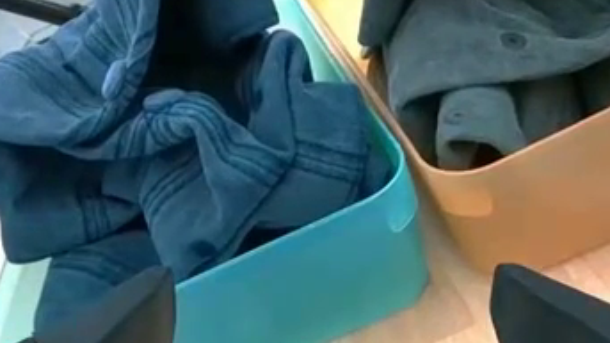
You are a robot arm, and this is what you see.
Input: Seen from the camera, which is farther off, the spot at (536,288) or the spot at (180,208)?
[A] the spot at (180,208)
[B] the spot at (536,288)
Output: [A] the spot at (180,208)
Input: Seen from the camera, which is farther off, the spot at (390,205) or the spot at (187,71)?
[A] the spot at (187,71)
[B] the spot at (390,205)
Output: [A] the spot at (187,71)
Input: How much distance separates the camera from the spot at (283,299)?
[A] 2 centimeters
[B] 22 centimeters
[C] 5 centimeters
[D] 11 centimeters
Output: [B] 22 centimeters
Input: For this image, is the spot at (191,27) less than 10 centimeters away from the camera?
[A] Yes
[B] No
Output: [B] No
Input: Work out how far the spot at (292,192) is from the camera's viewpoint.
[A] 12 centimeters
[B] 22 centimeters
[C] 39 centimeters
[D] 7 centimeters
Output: [B] 22 centimeters
